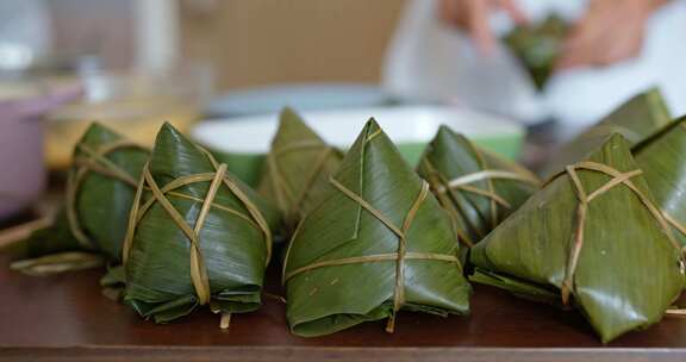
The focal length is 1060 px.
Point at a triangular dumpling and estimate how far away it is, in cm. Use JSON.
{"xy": [372, 247], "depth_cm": 45.4}
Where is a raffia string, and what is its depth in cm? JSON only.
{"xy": [384, 256], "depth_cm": 45.2}
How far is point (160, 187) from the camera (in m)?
0.468
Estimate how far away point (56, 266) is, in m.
0.523
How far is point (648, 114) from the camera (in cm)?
55.4
